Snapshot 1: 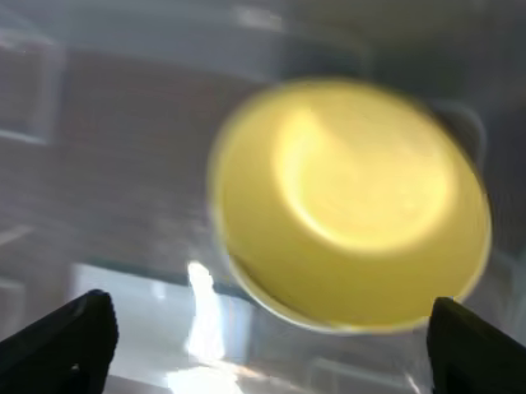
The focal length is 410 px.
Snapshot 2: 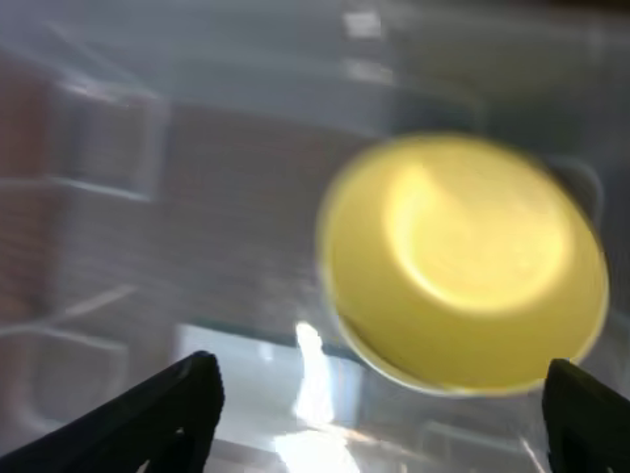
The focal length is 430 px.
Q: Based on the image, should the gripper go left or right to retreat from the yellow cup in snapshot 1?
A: Left.
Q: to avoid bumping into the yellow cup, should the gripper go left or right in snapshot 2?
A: Left.
